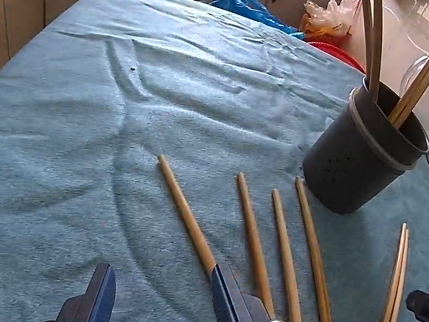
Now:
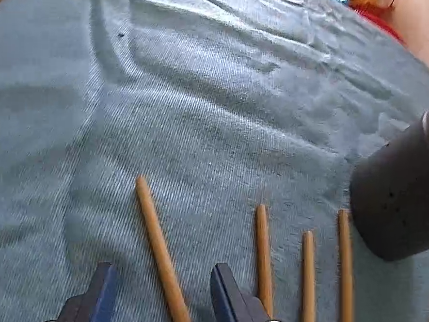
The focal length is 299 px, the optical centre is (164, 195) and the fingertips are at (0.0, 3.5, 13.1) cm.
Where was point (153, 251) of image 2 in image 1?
[175, 197]
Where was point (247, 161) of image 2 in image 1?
[228, 148]
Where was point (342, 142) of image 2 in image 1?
[295, 137]
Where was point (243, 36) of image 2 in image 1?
[218, 69]
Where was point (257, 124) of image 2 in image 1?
[232, 126]
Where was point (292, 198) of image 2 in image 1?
[261, 170]
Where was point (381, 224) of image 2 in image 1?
[327, 183]
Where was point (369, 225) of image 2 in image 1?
[318, 186]
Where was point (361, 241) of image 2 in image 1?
[315, 198]
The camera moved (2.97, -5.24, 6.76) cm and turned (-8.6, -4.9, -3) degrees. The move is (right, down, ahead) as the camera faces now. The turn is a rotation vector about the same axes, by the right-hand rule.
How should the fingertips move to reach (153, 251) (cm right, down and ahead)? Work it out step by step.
Match in image 1: (175, 197)
Lens distortion: small
Corrected for the turn = (175, 197) rotated by (8.6, 4.9, 3) degrees = (202, 153)
Disparity in y = 153 - 251 = -98 px
Pixels from centre = 153 - 195 = -42 px
Depth = (focal length · move down - pixels from centre · move ahead) / disparity = (299 · (-5.24) - (-42) · 6.76) / (-98) = (-1566.76 - (-283.92)) / (-98) = -1282.84 / (-98) = 13.1 cm
Right of the camera = (x - centre x) · depth / focal length = (153 - 164) · 13.1 / 299 = -0.5 cm
Down from the camera = (y - centre y) · depth / focal length = (251 - 195) · 13.1 / 299 = 2.5 cm
From the fingertips = (right, down, depth) - fingertips = (-0.5, 2.5, 13.1) - (0.0, 3.5, 13.1) = (-0.5, -1.0, 0.0) cm
Between the fingers? yes
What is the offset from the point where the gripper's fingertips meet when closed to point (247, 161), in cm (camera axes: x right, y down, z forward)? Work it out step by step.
Match in image 1: (228, 148)
Lens distortion: small
Corrected for the turn = (228, 148) rotated by (8.6, 4.9, 3) degrees = (262, 103)
Disparity in y = 103 - 161 = -58 px
Pixels from centre = 103 - 195 = -92 px
Depth = (focal length · move down - pixels from centre · move ahead) / disparity = (299 · (-5.24) - (-92) · 6.76) / (-58) = (-1566.76 - (-621.92)) / (-58) = -944.84 / (-58) = 16.3 cm
Right of the camera ≈ 4.7 cm
Down from the camera ≈ -1.9 cm
From the fingertips = (right, down, depth) - fingertips = (4.7, -1.9, 16.3) - (0.0, 3.5, 13.1) = (4.7, -5.4, 3.2) cm
Between the fingers? no
